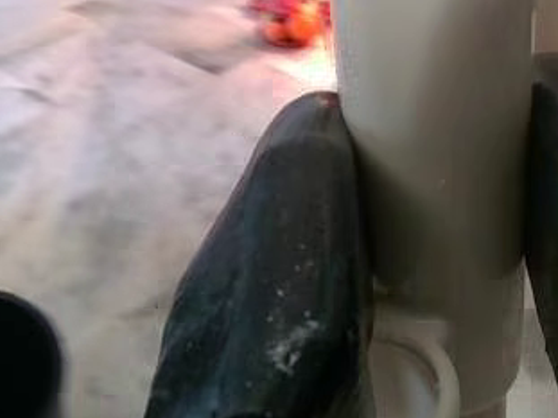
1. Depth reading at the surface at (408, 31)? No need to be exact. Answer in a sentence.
The photo places the surface at (408, 31) at a depth of 0.07 m.
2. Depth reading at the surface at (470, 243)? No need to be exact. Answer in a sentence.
The photo places the surface at (470, 243) at a depth of 0.08 m.
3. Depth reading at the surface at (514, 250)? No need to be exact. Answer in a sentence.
The photo places the surface at (514, 250) at a depth of 0.08 m.
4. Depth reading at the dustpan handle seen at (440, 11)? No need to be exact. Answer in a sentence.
The photo places the dustpan handle seen at (440, 11) at a depth of 0.07 m.
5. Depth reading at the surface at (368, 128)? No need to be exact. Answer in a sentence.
The photo places the surface at (368, 128) at a depth of 0.08 m.
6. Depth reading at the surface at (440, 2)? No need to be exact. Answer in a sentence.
The photo places the surface at (440, 2) at a depth of 0.07 m.
